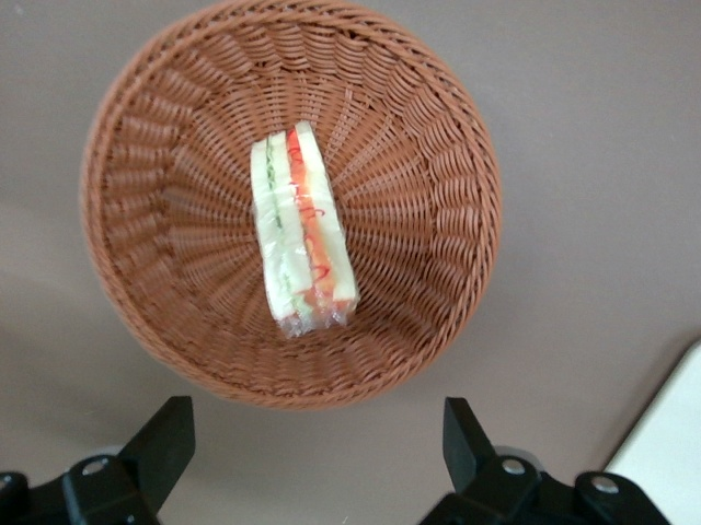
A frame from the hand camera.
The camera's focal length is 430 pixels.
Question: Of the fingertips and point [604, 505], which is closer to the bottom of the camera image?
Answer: point [604, 505]

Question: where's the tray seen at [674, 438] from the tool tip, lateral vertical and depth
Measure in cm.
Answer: 30.8 cm to the right, 14.0 cm down, 20.3 cm forward

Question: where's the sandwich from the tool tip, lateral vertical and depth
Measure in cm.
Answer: 2.1 cm to the left, 5.5 cm up, 10.8 cm forward

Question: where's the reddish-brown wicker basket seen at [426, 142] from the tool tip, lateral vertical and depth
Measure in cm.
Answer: 6.7 cm to the right, 11.8 cm up, 17.1 cm forward

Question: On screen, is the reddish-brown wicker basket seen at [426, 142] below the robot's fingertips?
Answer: no

